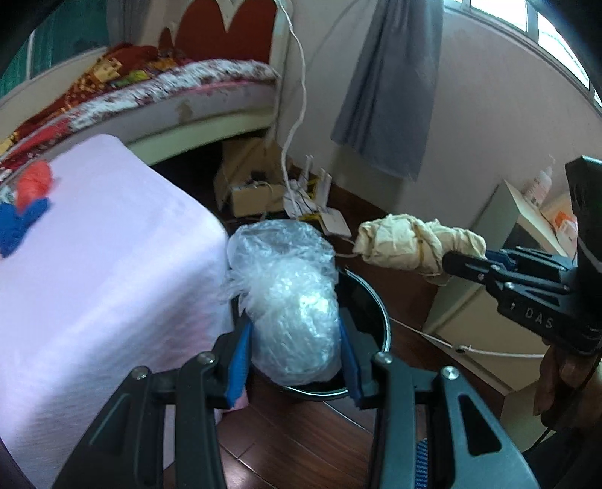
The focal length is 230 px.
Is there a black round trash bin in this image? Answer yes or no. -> Yes.
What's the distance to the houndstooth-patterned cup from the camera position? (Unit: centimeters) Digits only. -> Houndstooth-patterned cup not found.
